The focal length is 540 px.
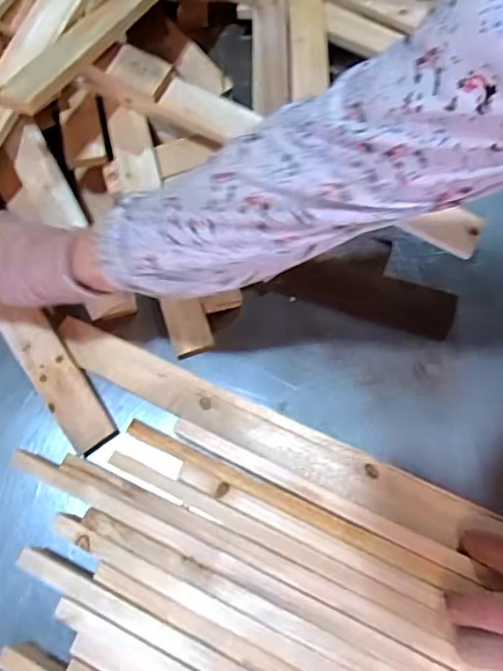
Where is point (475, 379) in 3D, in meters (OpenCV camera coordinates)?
(0.212, 0.040, 0.518)

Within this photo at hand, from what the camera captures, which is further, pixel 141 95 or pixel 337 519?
pixel 141 95

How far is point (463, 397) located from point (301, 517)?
193mm

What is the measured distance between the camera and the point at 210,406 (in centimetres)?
49.8

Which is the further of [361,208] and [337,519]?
[337,519]

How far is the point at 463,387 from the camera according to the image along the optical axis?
1.700 ft

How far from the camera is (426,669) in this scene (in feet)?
1.369

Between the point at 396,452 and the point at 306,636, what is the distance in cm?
17.0

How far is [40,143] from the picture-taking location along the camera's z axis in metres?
0.515

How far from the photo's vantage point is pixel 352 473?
0.472 metres

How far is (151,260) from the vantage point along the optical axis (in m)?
0.372

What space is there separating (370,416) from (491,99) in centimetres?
35.4

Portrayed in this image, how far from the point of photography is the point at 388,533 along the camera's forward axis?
17.59 inches

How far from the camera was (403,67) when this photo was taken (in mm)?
235

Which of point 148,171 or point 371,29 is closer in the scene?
point 148,171

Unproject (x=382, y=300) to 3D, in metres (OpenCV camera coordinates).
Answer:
(0.134, -0.037, 0.548)

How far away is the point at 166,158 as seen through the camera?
546 mm

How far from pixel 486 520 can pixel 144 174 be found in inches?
17.10

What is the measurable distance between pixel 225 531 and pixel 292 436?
9.4 cm

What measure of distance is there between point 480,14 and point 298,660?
1.407ft

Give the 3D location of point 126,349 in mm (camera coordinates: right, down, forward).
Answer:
(-120, 11, 521)

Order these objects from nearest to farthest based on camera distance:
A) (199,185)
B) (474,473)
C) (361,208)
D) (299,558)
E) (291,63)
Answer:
1. (361,208)
2. (199,185)
3. (299,558)
4. (474,473)
5. (291,63)

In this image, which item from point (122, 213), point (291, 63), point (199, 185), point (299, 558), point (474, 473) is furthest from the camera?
point (291, 63)
